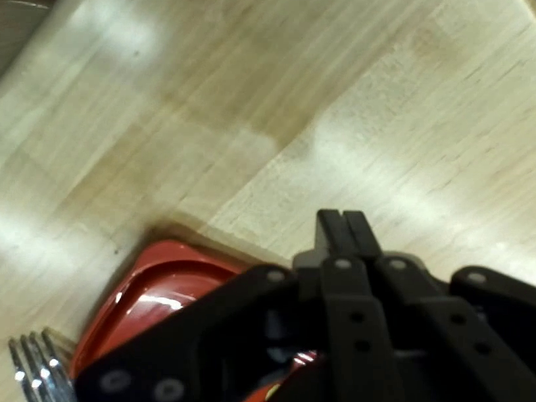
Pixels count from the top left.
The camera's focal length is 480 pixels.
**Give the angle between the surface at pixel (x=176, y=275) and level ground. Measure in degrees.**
7

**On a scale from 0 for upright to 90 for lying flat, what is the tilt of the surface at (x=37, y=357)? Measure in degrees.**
86

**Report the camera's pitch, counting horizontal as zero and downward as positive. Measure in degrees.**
61

